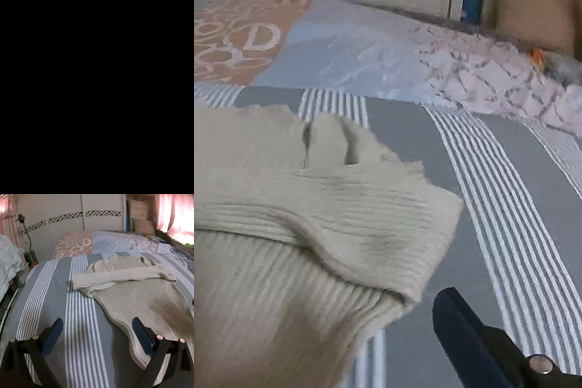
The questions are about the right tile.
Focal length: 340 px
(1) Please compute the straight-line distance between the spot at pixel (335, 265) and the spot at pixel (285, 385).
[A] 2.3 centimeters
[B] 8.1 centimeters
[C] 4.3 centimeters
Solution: B
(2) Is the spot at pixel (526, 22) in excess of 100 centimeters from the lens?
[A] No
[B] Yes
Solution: B
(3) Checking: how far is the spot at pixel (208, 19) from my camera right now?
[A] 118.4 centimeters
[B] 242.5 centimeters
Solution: A
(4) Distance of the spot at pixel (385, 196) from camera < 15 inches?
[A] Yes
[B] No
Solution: A
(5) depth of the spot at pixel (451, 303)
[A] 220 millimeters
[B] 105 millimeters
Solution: B
